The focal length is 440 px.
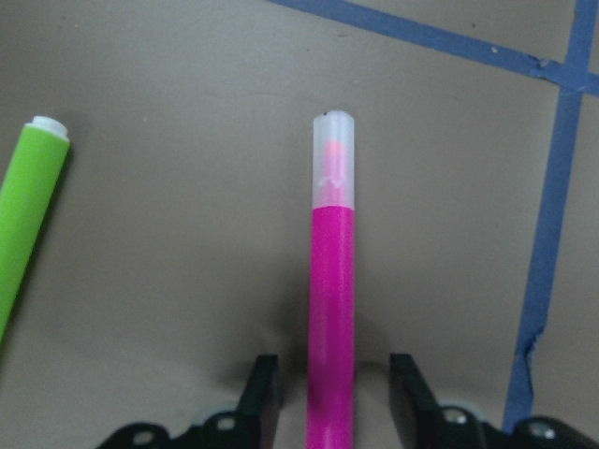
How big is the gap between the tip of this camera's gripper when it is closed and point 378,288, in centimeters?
3.8

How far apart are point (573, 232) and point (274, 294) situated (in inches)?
4.65

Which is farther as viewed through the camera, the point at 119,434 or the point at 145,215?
the point at 145,215

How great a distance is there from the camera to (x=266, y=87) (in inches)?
6.82

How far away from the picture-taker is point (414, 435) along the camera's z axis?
12.3 centimetres

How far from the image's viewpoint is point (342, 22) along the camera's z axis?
180 millimetres

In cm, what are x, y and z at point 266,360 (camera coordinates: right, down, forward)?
(-1.2, 4.8, 15.2)

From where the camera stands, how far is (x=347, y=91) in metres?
0.17

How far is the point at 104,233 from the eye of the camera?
16.0 centimetres

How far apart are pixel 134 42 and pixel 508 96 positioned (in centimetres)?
15.3

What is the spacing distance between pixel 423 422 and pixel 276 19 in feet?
0.51

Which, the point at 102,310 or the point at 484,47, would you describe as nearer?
the point at 102,310

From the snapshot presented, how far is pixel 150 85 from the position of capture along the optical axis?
0.17 m

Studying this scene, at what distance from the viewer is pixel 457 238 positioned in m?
0.17

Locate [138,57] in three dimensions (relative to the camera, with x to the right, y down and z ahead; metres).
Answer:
(-0.065, -0.066, 0.173)

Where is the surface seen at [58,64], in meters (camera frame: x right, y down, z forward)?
(-0.096, -0.063, 0.171)

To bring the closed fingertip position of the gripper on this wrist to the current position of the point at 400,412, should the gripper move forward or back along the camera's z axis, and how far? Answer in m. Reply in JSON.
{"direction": "back", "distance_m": 0.019}

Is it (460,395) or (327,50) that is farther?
(327,50)

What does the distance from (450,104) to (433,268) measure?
0.07 m

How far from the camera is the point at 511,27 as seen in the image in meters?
0.18

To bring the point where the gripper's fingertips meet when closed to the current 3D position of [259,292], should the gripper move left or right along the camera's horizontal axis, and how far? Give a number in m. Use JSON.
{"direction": "left", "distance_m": 0.027}

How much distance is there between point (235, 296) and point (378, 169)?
0.07 m

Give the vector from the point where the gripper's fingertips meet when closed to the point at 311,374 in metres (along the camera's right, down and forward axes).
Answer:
(-0.008, -0.006, -0.011)

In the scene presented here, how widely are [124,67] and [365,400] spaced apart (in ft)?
0.51

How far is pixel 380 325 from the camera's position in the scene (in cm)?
15.9
